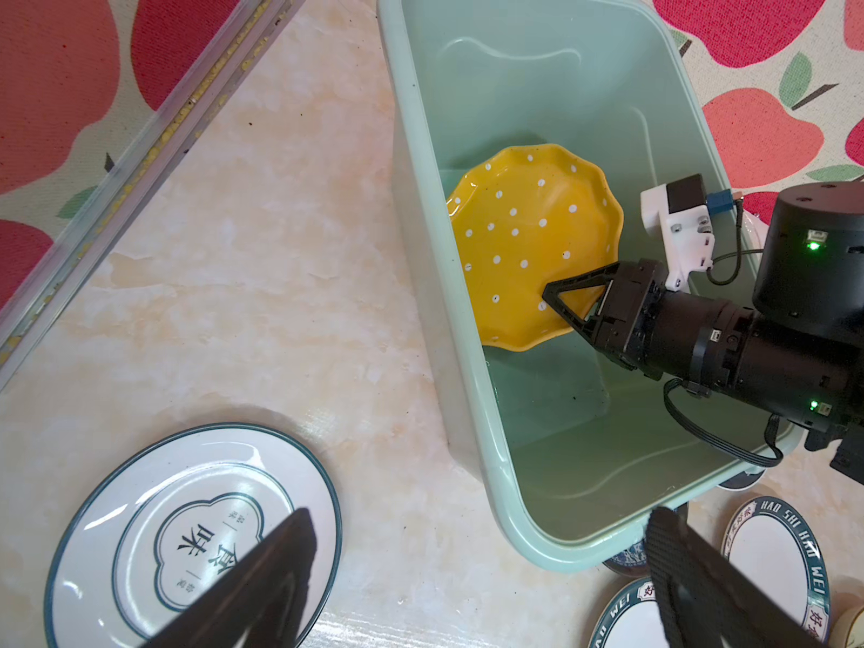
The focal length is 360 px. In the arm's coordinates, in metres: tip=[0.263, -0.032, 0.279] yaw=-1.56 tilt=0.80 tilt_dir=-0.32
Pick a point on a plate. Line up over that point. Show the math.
Plate: at (521, 247)
Going straight down, the gripper lands at: (387, 456)
Offset right in the picture ≈ 0.105 m
Offset up in the picture ≈ 0.175 m
Picture right, in the arm's axes = (cos(yaw), sin(yaw)) = (cos(-1.56), sin(-1.56)) = (0.011, -1.000)
Picture up, in the arm's axes = (-sin(yaw), cos(yaw)) = (1.000, 0.011)
Move = offset right · picture right + offset up · picture up = 0.105 · (0.011, -1.000) + 0.175 · (1.000, 0.011) = (0.176, -0.103) m
Goal = tip + move = (0.263, -0.032) + (0.176, -0.103) = (0.439, -0.135) m
Distance to move = √(0.176² + (-0.103)²) = 0.204 m
Already lined up (within 0.02 m)? 0.204 ≥ 0.02, so no
